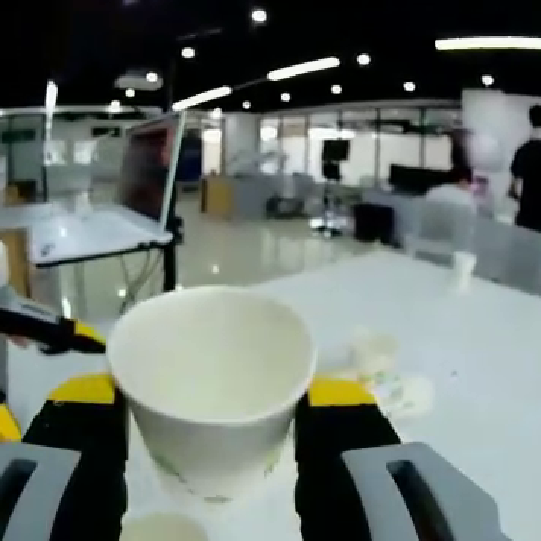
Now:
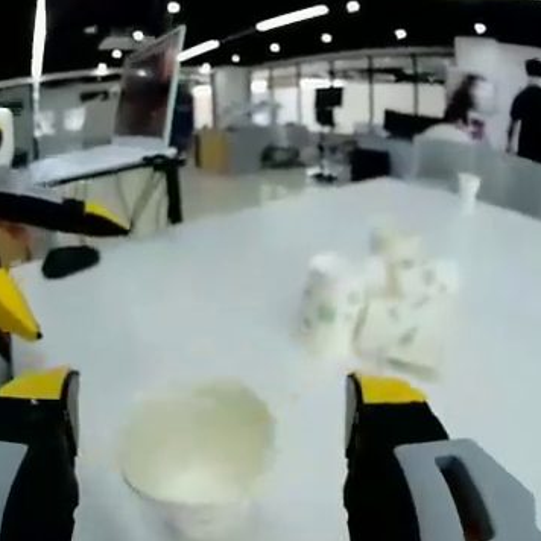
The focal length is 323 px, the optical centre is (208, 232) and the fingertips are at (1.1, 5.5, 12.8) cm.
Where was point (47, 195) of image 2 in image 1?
[43, 314]
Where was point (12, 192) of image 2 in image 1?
[10, 309]
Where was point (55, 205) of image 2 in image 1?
[50, 325]
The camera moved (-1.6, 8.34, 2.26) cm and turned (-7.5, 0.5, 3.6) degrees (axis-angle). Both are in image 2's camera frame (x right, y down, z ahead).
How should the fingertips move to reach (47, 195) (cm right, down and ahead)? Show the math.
Match in image 1: (43, 314)
Lens distortion: too large to triangulate
Depth ≈ 26.1 cm
Right of the camera ≈ -14.3 cm
Down from the camera ≈ -3.4 cm
Offset = (right, down, depth) - fingertips = (-14.3, -3.4, 26.1) - (1.1, 5.5, 12.8) = (-15.4, -8.9, 13.3) cm
Between the fingers? no
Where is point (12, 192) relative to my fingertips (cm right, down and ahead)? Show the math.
Match in image 1: (10, 309)
Lens distortion: too large to triangulate
Depth ≈ 23.3 cm
Right of the camera ≈ -16.4 cm
Down from the camera ≈ -3.4 cm
Offset = (right, down, depth) - fingertips = (-16.4, -3.4, 23.3) - (1.1, 5.5, 12.8) = (-17.5, -8.9, 10.5) cm
Between the fingers? no
